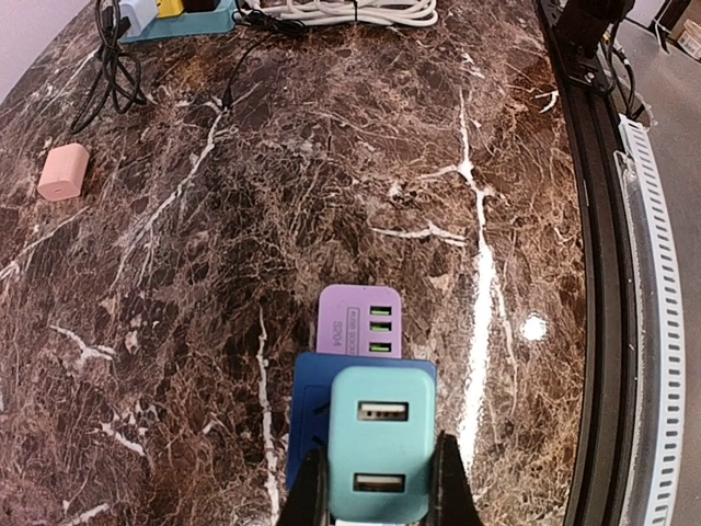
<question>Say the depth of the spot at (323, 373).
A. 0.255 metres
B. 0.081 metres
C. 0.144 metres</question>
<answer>C.</answer>
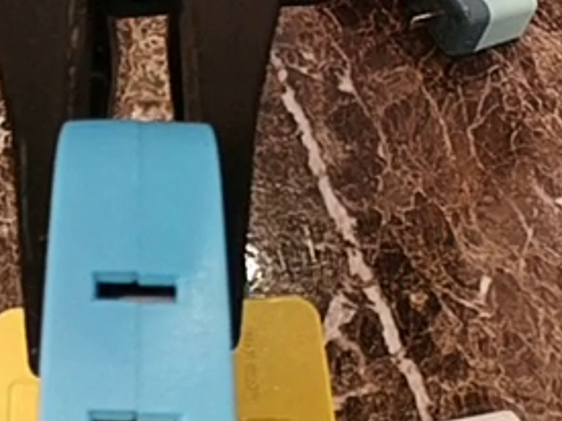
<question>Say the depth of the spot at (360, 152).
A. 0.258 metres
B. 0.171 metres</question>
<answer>A.</answer>
